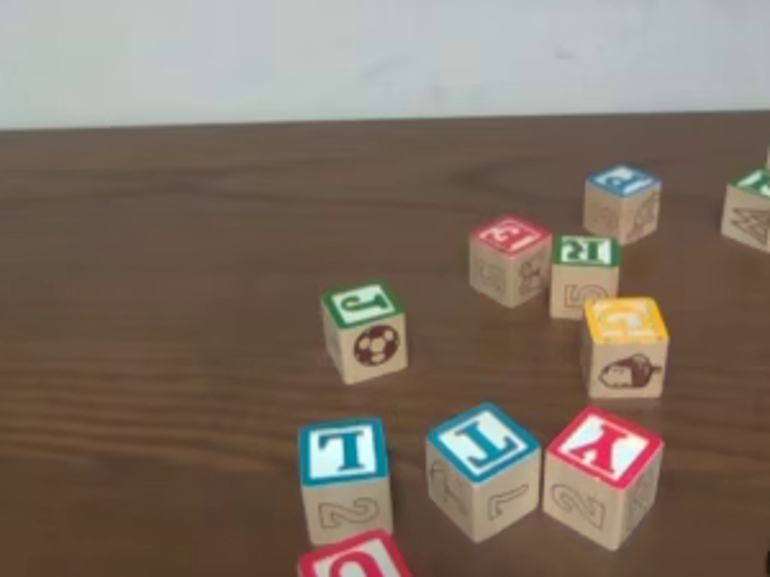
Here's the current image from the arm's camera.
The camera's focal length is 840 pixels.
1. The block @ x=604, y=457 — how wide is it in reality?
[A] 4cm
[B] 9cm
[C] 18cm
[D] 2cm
A
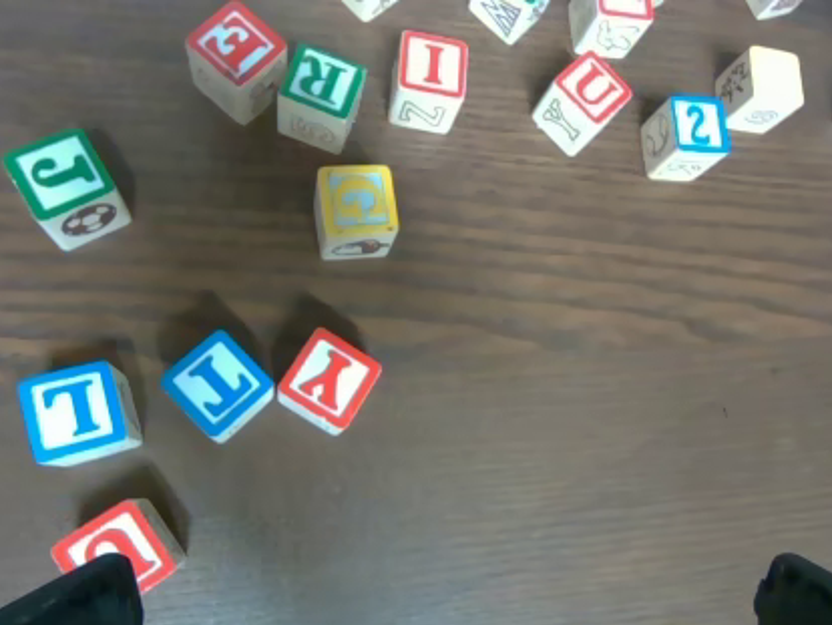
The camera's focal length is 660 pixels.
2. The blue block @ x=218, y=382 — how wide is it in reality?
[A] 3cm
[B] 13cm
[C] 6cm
A
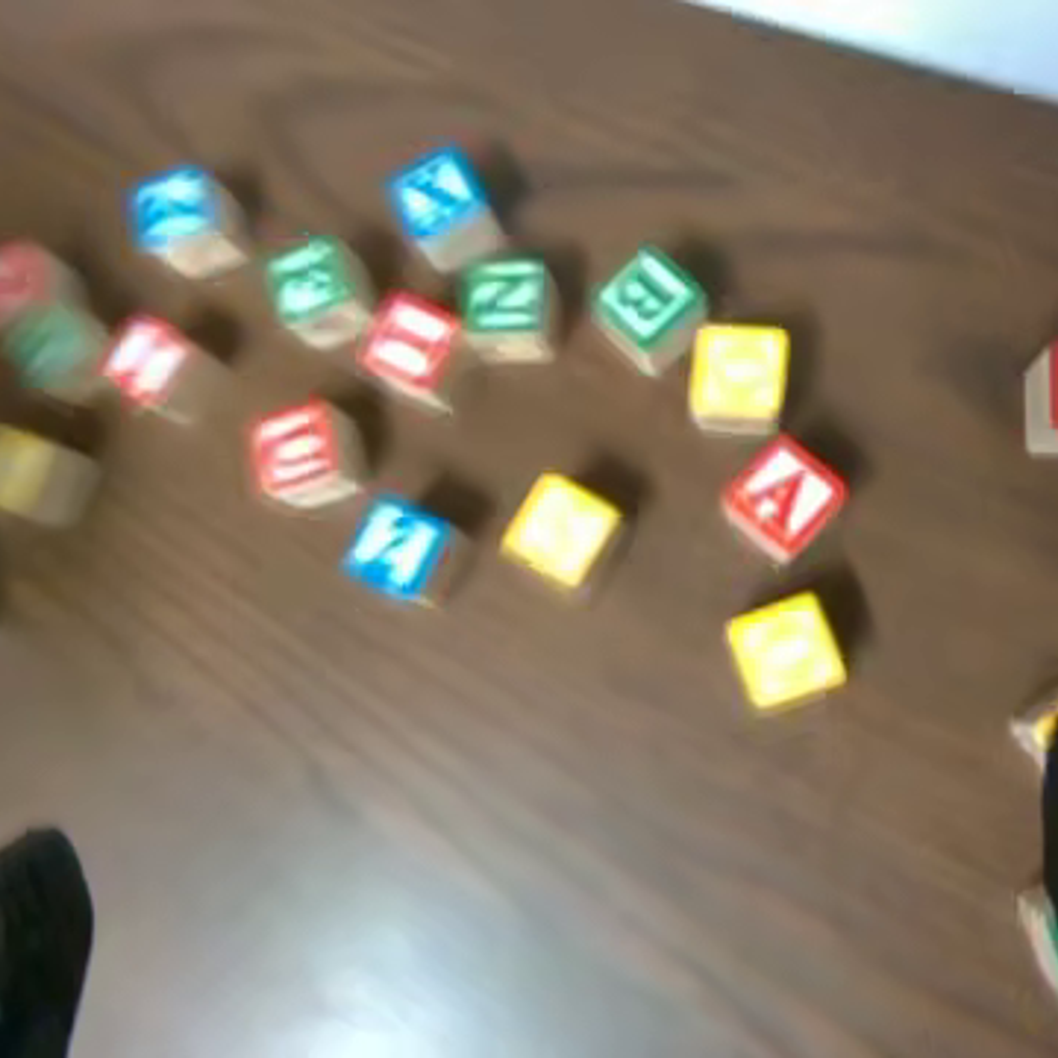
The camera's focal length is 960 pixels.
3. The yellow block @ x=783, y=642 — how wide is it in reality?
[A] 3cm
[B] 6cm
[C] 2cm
A
